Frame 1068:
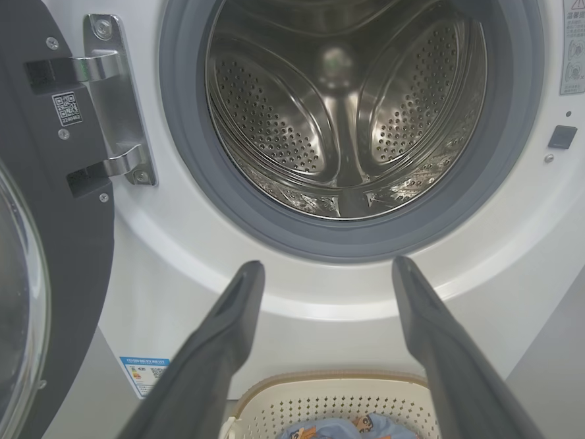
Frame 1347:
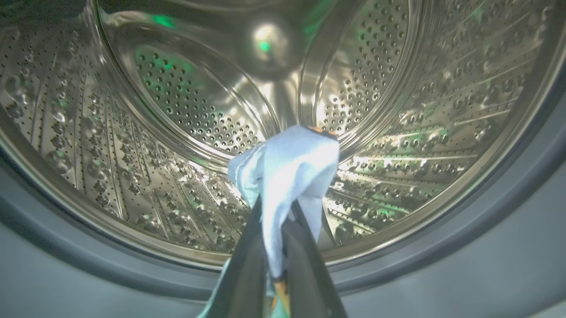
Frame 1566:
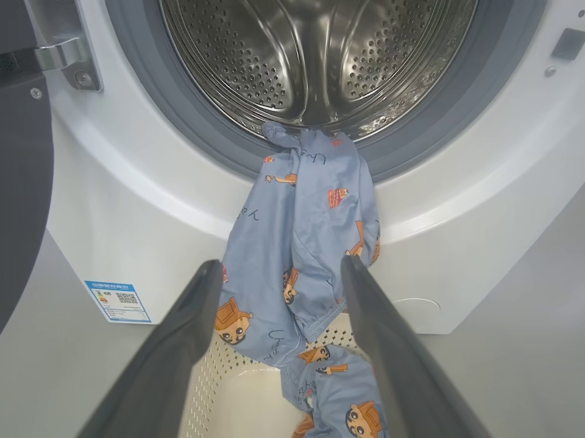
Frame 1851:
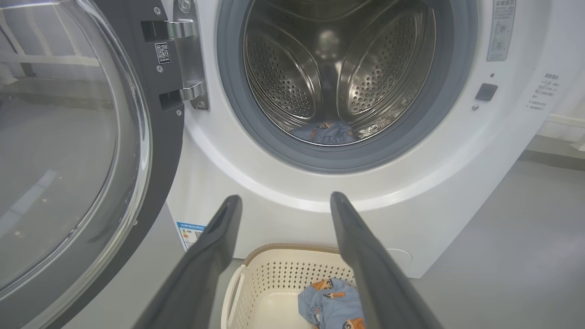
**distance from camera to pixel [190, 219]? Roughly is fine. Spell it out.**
forty-six centimetres

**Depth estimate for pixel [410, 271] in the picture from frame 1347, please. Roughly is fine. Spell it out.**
fourteen centimetres

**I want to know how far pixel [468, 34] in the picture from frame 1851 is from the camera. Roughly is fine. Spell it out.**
twenty-five centimetres

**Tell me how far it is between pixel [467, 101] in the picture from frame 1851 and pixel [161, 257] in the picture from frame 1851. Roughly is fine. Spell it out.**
sixty-nine centimetres

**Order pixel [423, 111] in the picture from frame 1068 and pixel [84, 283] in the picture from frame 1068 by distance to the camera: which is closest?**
pixel [84, 283] in the picture from frame 1068

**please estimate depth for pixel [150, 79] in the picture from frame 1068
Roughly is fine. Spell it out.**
twenty-seven centimetres

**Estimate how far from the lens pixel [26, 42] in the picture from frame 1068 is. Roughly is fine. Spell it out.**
twenty centimetres

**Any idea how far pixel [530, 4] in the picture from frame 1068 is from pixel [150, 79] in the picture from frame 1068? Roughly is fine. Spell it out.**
thirty centimetres

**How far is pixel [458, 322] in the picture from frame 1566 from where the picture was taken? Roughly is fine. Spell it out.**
forty-eight centimetres

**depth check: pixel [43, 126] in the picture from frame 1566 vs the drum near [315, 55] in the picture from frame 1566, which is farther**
the drum near [315, 55] in the picture from frame 1566

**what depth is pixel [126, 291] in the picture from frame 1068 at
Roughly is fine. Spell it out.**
thirty-seven centimetres

